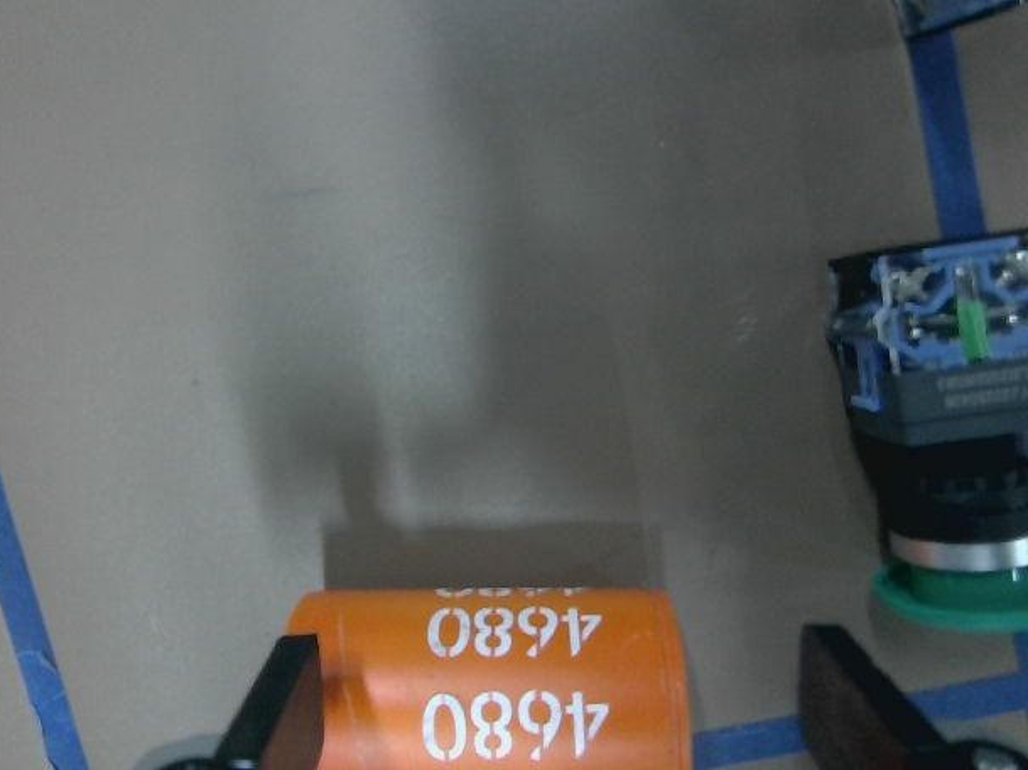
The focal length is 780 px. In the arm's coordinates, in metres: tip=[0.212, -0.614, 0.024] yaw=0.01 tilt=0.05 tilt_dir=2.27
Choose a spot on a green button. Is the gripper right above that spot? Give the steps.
Green button: at (951, 448)
Going straight down, the gripper lands at: (553, 648)
Gap right in the picture ≈ 0.079 m
Gap up in the picture ≈ 0.039 m
Picture right, in the arm's axes = (cos(yaw), sin(yaw)) = (cos(0.01), sin(0.01)) = (1.000, 0.010)
Picture up, in the arm's axes = (-sin(yaw), cos(yaw)) = (-0.010, 1.000)
Move = gap right * picture right + gap up * picture up = 0.079 * (1.000, 0.010) + 0.039 * (-0.010, 1.000) = (0.079, 0.040) m
New position = tip + move = (0.212, -0.614) + (0.079, 0.040) = (0.291, -0.574) m
Distance to move = sqrt(0.079^2 + 0.040^2) = 0.089 m
Lined up (within 0.02 m)? 0.089 >= 0.02, so no
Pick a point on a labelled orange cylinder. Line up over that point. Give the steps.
Labelled orange cylinder: at (490, 679)
Going straight down, the gripper lands at: (553, 648)
Gap right in the picture ≈ -0.013 m
Gap up in the picture ≈ -0.002 m
Picture right, in the arm's axes = (cos(yaw), sin(yaw)) = (cos(0.01), sin(0.01)) = (1.000, 0.010)
Picture up, in the arm's axes = (-sin(yaw), cos(yaw)) = (-0.010, 1.000)
Move = gap right * picture right + gap up * picture up = -0.013 * (1.000, 0.010) + (-0.002) * (-0.010, 1.000) = (-0.013, -0.002) m
New position = tip + move = (0.212, -0.614) + (-0.013, -0.002) = (0.199, -0.616) m
Distance to move = sqrt((-0.013)^2 + (-0.002)^2) = 0.013 m
Lined up to begin with (within 0.02 m)? 0.013 < 0.02, so yes
